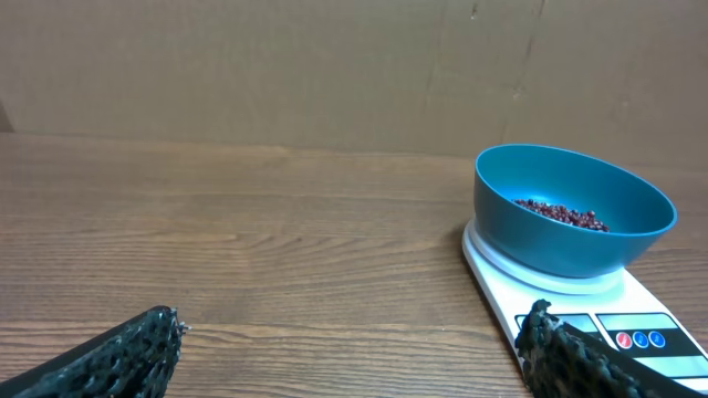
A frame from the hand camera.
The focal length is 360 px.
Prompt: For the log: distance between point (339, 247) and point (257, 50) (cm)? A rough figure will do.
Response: 34

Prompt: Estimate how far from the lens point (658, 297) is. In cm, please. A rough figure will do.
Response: 35

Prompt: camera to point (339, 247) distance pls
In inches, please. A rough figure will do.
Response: 15

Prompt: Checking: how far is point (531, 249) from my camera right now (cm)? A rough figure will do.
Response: 30

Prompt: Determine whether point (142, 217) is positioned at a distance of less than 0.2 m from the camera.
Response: No.

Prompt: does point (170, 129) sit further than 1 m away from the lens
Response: No.

